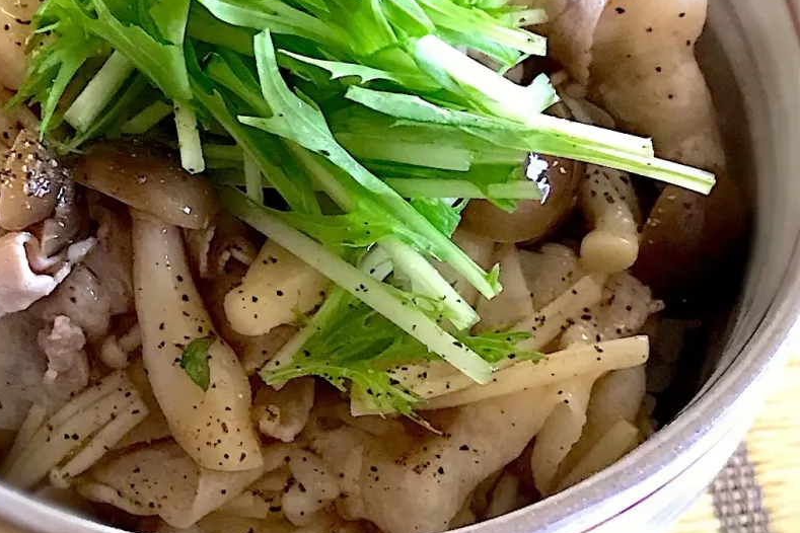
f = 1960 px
Q1. How long do you think the brown mushroom cap at pixel (148, 183) is in cm? Roughly is fine.
A1. Roughly 2 cm.

